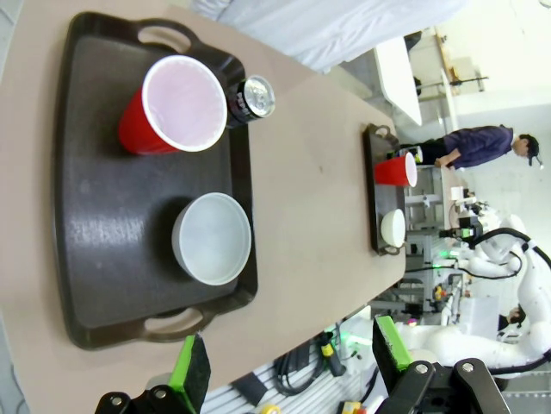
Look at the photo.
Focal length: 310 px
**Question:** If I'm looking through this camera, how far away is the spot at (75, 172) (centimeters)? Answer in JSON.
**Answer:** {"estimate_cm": 30.1}

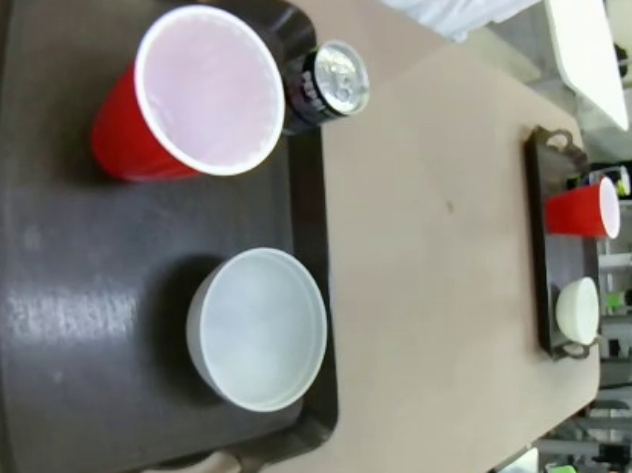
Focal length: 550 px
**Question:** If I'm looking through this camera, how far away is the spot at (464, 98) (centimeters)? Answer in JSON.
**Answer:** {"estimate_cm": 77.2}

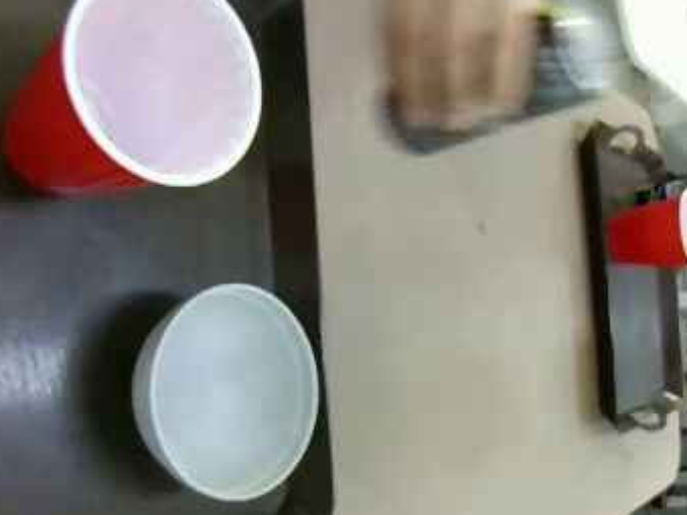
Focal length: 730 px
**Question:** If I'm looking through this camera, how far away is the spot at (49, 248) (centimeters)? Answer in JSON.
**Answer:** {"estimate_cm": 37.1}

